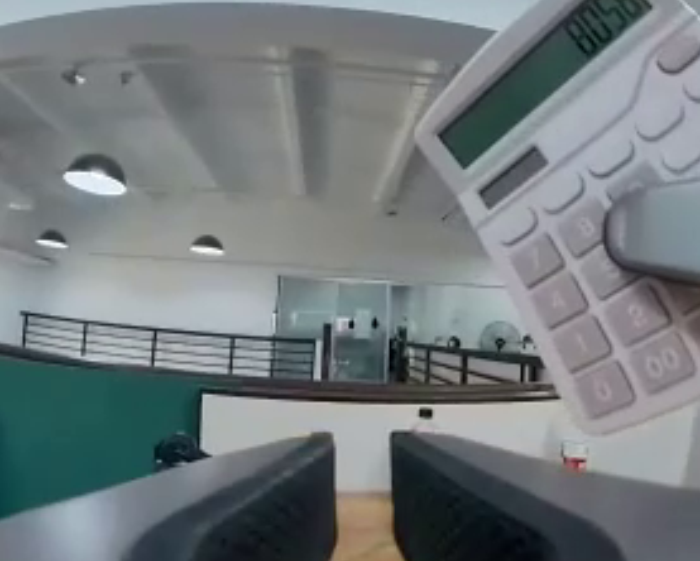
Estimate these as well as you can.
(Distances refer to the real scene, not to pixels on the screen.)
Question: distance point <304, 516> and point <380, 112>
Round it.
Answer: roughly 408 centimeters

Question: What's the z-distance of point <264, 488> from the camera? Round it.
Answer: roughly 8 centimeters

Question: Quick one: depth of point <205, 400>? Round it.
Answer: roughly 81 centimeters

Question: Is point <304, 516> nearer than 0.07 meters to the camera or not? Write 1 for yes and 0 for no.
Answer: 0

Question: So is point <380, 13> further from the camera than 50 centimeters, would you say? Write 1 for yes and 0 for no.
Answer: 1

